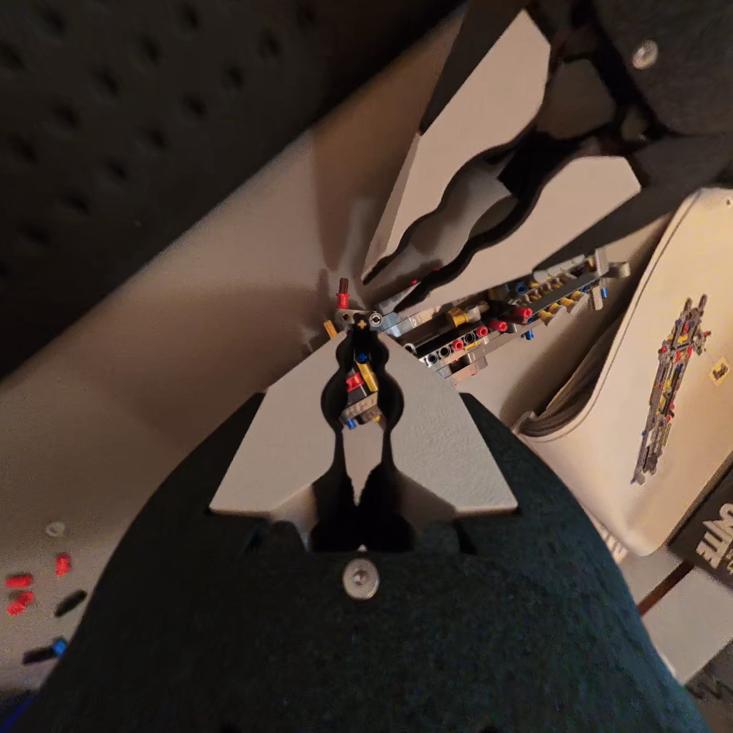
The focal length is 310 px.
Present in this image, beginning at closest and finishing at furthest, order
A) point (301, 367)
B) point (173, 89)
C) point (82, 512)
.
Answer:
point (301, 367), point (173, 89), point (82, 512)

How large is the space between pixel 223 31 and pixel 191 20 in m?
0.012

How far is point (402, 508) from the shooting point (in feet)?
0.237

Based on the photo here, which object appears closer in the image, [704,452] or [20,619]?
[20,619]

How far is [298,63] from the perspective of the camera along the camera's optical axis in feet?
0.454

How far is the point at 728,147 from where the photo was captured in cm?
9.7

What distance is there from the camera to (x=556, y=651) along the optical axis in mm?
42

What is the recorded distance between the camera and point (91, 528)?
0.581 ft

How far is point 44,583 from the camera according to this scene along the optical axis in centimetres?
17.7

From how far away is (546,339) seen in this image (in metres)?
0.222

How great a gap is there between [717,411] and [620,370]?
0.150 meters

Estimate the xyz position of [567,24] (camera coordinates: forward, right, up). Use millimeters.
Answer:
(96, 63, 107)

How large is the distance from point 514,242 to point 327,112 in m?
0.121

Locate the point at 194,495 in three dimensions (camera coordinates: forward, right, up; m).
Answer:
(0.066, -0.037, -0.028)

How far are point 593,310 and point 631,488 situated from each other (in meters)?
0.147

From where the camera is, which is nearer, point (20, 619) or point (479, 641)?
point (479, 641)

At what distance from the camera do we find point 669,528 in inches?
10.70
